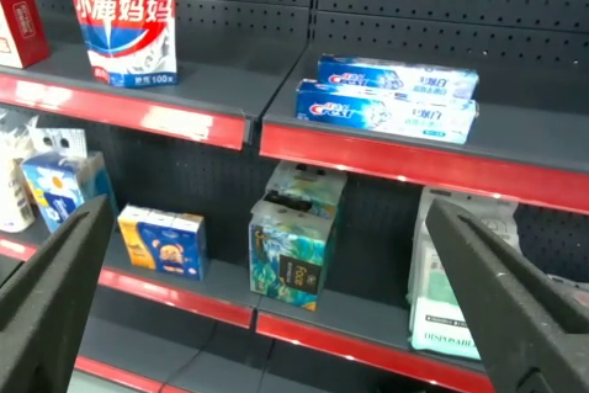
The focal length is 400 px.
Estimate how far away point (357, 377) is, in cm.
103.5
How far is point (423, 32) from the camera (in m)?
0.63
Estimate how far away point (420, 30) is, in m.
0.63
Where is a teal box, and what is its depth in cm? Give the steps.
Pixel: (68, 180)
Endpoints: (34, 196), (108, 174)
Span in the image = √((108 − 34)² + (196 − 174)²) = 77 px
Real span ≈ 15.1 cm
Distance from the camera = focal length × real span ÷ span in the image = 400 × 15.1 ÷ 77 = 78.4 cm
